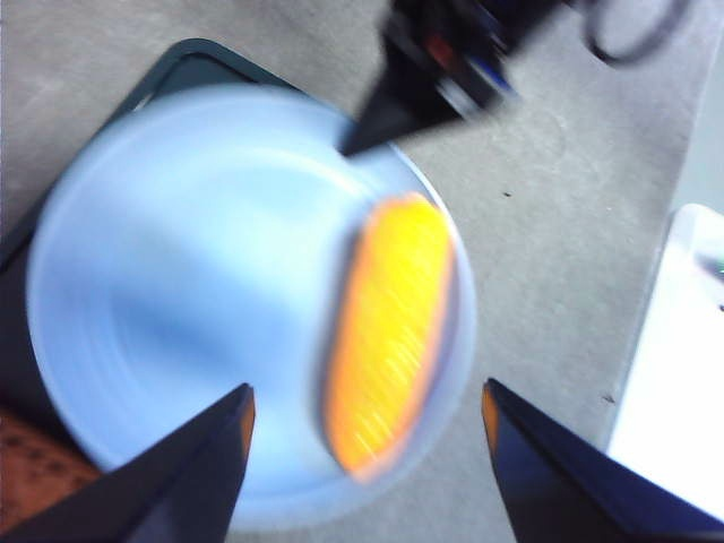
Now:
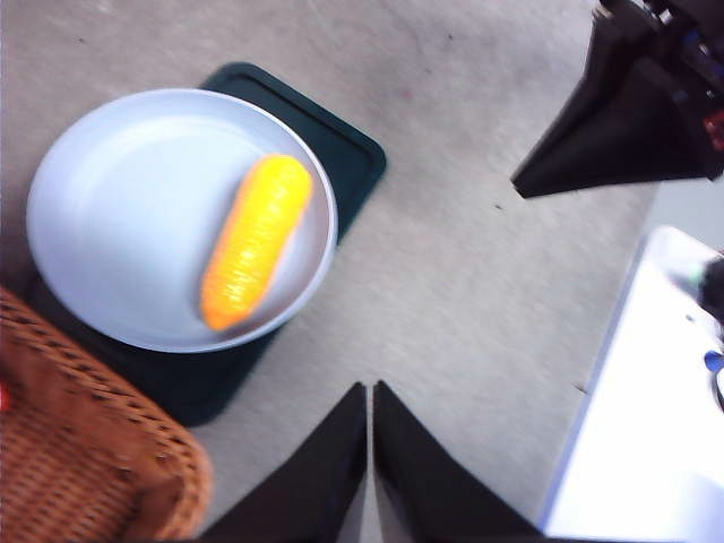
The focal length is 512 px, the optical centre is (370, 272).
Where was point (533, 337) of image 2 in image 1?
[554, 344]
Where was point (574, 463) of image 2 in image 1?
hidden
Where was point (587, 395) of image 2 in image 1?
[616, 404]
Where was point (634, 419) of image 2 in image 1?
[669, 430]
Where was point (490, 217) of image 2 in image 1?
[497, 207]
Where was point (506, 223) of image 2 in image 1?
[516, 212]
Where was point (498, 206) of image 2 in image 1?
[506, 193]
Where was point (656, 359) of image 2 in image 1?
[690, 358]
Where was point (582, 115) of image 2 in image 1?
moved
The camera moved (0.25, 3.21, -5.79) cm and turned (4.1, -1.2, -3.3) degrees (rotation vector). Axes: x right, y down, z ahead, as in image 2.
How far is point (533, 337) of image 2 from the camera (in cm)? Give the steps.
Match in image 1: (554, 344)
Lens distortion: small
Corrected for the turn = (554, 344) rotated by (-4.1, 1.2, 3.3) degrees = (563, 394)
Disparity in y = 394 - 337 = 57 px
Pixels from centre = 394 - 272 = 122 px
Depth = (focal length × move down - pixels from centre × move ahead) / disparity = (512 × 3.21 - 122 × (-5.79)) / 57 = (1643.52 - (-706.38)) / 57 = 2349.9 / 57 = 41.2 cm
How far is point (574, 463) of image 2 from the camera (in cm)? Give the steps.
Match in image 1: hidden, so can't triangulate
Depth ≈ 38.3 cm
